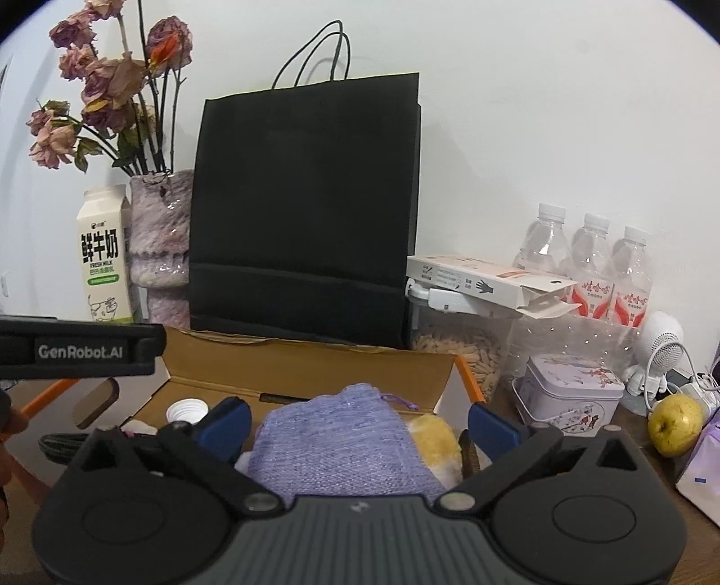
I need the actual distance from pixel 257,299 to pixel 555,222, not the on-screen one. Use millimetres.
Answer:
341 millimetres.
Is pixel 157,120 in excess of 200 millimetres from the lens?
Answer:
Yes.
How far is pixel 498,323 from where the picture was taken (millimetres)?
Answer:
297 millimetres.
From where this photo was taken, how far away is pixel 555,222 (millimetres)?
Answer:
316 millimetres.
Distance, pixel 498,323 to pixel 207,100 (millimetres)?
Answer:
400 millimetres.
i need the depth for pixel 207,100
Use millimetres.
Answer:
291 millimetres.
